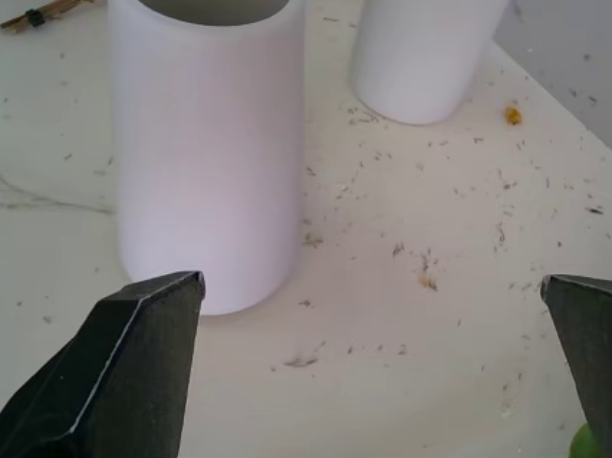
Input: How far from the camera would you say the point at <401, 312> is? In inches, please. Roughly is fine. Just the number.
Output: 11
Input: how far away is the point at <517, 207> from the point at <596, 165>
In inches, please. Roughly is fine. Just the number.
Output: 3
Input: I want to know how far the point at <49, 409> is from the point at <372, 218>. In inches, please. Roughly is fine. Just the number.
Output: 10
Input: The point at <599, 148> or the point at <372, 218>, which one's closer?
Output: point at <372, 218>
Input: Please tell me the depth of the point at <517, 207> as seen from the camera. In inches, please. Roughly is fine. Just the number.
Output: 13
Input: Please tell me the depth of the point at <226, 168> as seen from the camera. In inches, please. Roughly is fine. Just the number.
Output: 7
